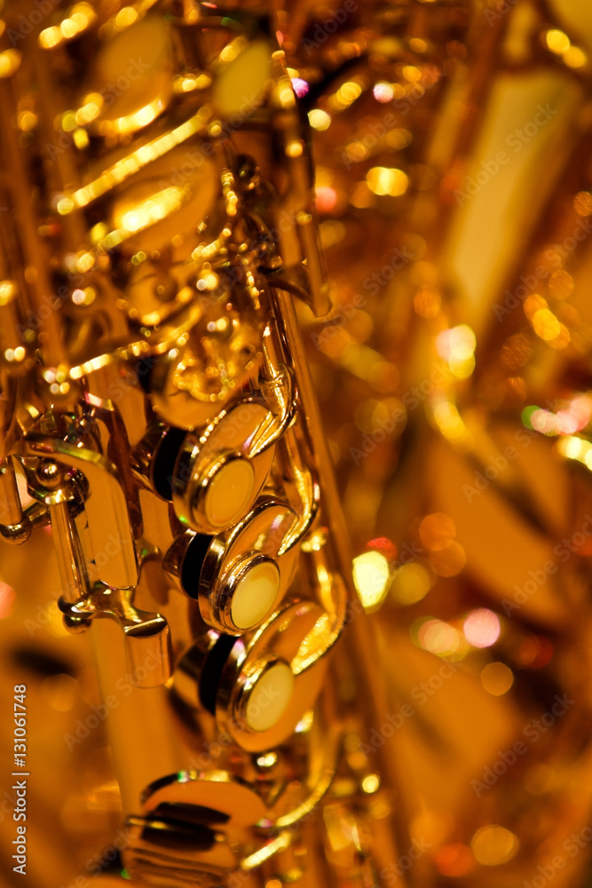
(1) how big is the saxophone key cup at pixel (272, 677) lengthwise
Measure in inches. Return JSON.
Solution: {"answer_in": 1.3}
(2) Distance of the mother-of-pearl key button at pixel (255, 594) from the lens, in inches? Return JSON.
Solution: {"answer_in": 10.5}
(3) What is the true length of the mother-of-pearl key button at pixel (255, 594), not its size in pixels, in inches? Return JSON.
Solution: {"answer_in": 0.6}
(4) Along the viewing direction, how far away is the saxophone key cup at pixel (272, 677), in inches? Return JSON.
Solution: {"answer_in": 11.0}
